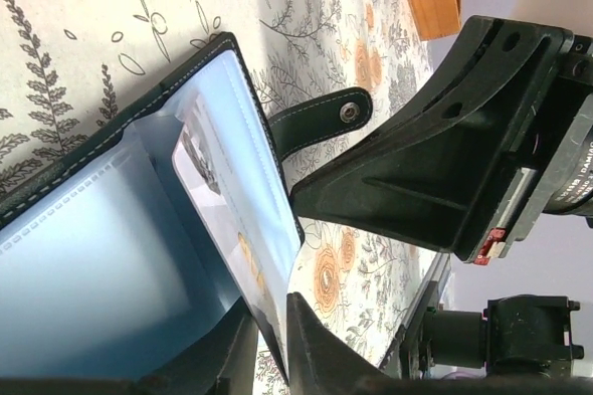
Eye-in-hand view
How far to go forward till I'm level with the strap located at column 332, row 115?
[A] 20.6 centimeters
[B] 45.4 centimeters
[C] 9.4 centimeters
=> C
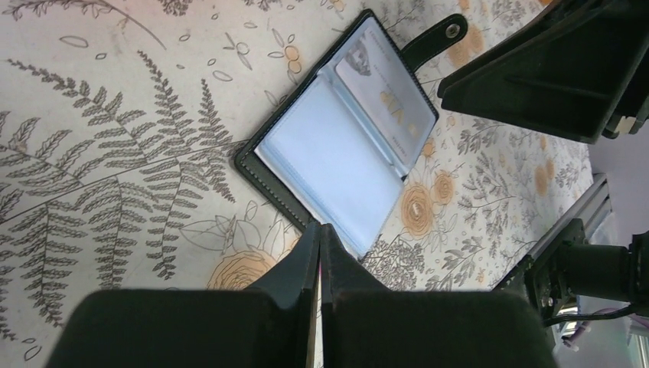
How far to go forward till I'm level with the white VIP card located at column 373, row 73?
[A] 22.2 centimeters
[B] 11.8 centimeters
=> B
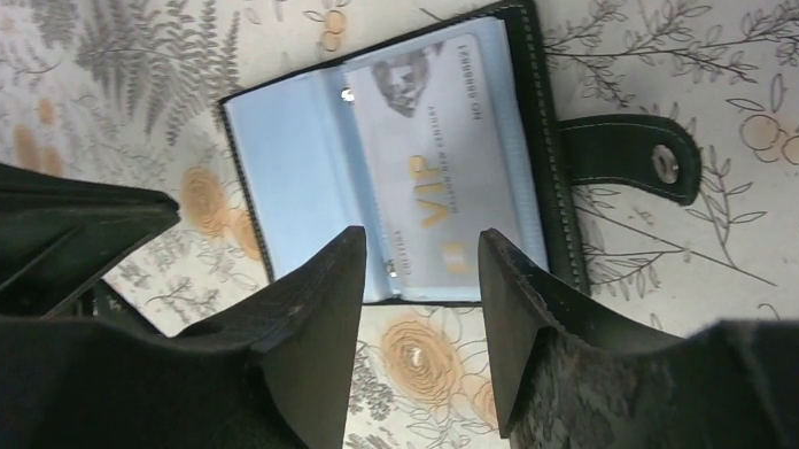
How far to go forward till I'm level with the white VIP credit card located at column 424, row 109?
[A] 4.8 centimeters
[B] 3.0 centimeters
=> A
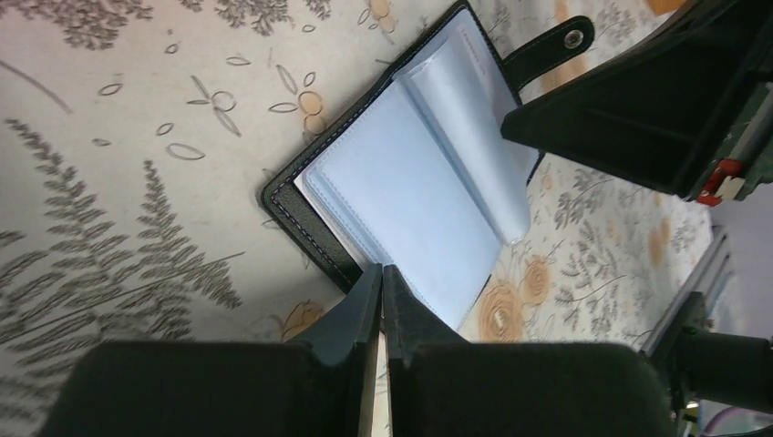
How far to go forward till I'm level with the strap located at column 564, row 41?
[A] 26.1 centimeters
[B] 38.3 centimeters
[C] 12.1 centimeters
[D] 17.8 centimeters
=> C
